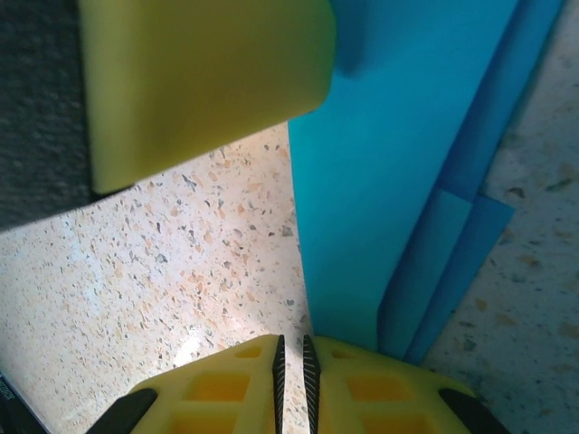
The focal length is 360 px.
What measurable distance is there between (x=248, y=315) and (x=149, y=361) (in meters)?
0.076

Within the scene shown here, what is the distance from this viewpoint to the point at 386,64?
0.062m

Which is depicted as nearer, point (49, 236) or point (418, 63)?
point (418, 63)

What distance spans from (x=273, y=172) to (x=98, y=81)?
0.185 feet

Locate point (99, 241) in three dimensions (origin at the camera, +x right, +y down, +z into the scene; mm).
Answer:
(-83, 9, 153)

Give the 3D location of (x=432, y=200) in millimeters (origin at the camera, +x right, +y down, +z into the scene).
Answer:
(26, -4, 65)

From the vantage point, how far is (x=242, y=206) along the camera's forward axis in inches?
3.77

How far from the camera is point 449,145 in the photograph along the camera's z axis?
61 millimetres

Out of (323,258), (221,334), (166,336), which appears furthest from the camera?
(166,336)

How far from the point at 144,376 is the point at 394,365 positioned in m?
0.133

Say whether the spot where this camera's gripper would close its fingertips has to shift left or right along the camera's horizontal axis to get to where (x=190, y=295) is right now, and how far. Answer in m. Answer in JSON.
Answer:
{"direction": "left", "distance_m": 0.036}

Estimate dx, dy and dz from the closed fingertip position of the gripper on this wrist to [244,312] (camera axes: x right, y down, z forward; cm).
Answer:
(-1.5, -0.7, 1.4)

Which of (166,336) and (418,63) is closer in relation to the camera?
(418,63)

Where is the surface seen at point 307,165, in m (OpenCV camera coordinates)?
(0.004, -0.012, 0.078)

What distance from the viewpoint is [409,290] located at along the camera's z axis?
0.235 ft

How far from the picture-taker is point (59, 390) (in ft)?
0.829

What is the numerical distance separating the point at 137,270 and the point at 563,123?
138 mm

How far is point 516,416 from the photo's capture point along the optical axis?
0.067 meters

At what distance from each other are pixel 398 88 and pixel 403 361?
2.23 inches

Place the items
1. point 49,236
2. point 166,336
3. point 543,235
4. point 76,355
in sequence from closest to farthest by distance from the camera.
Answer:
1. point 543,235
2. point 166,336
3. point 49,236
4. point 76,355

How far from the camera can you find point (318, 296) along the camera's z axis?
8.5 centimetres

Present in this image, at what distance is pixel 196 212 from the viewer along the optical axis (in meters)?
0.108

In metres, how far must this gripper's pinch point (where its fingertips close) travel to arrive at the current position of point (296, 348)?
0.005

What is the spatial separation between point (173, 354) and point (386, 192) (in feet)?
0.370

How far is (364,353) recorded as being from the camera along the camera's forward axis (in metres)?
0.076

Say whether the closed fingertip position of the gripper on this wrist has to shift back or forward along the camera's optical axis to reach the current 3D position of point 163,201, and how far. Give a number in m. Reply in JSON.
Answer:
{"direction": "forward", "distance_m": 0.024}

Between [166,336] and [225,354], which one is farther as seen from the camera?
[166,336]
